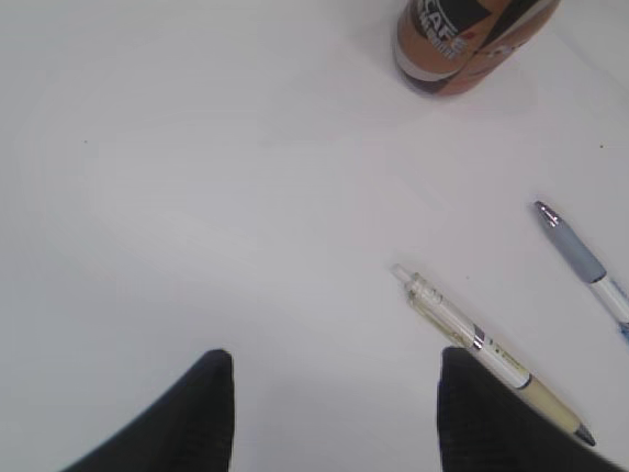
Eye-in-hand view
Q: Distance from the jaw tips to the beige-grip pen near [426, 299] along the approach axis in cm? A rough figure will do. Digits only.
A: 16
Q: What distance is the coffee bottle near [452, 41] from the robot's fingertips in cm? A rough figure will do. Digits only.
A: 19
Q: Measure the sideways offset of the beige-grip pen near [426, 299] from the jaws. [cm] A rough figure will do. Digits only. Use signs: + is left.
A: -5
